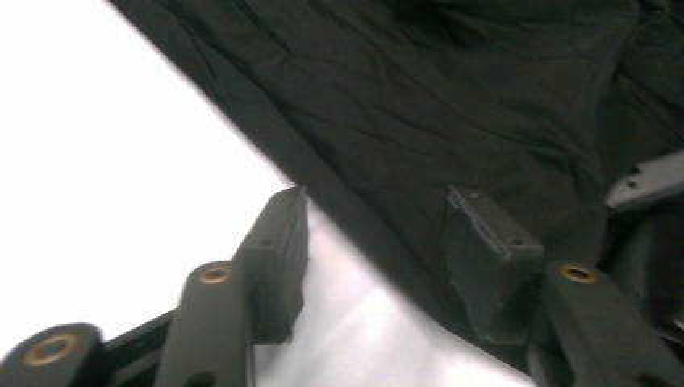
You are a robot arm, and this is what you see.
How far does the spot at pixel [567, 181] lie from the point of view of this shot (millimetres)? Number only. 178
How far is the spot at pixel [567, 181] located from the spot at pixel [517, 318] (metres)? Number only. 0.138
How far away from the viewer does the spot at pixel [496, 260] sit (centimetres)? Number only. 7.1
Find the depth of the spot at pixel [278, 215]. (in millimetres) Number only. 85
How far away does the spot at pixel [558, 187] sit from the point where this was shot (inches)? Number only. 6.9
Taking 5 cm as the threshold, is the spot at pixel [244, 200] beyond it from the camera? Yes.
